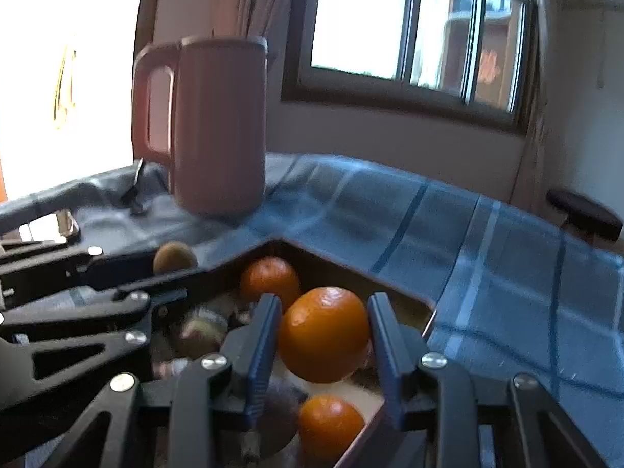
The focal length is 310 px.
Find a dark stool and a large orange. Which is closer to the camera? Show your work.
Dark stool: pixel (587, 215), depth ≈ 139.0 cm
Large orange: pixel (272, 275), depth ≈ 22.9 cm
Depths: 22.9 < 139.0
Answer: large orange
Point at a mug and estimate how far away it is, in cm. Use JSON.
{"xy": [212, 159], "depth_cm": 37.0}
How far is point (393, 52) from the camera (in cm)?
133.1
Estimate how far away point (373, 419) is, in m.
0.121
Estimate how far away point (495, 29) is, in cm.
156.2
